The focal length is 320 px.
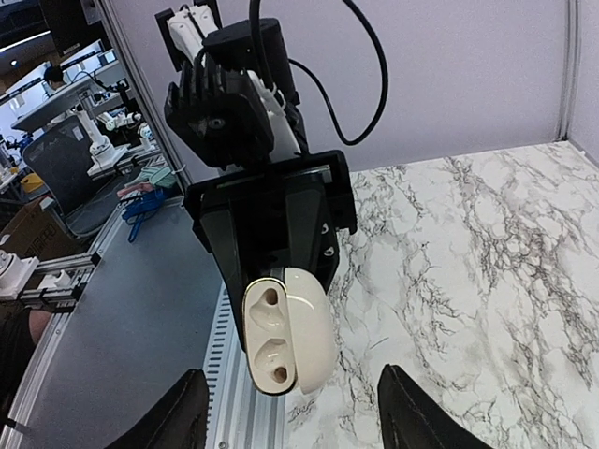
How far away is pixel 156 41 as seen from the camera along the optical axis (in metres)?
0.573

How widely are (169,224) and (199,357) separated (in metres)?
0.389

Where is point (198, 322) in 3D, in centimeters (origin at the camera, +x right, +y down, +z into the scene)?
(-14.9, 16.1, 48.9)

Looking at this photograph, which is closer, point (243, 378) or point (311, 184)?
point (311, 184)

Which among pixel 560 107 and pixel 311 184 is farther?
pixel 560 107

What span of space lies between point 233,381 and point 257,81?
1.264ft

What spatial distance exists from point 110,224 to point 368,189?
0.702 metres

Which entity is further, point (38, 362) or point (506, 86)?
point (506, 86)

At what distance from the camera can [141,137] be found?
3.928 ft

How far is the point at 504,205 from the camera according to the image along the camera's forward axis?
1.638 ft

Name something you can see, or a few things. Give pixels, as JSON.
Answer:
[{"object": "case", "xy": [285, 341]}]

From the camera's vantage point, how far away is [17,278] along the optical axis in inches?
26.15

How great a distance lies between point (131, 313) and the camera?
53.7 centimetres

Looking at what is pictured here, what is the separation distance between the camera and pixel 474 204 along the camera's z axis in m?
0.524

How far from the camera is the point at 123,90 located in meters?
0.731

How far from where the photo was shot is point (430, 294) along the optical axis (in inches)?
16.48

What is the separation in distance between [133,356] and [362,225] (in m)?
0.457

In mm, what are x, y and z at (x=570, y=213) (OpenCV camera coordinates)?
(508, -15, 433)
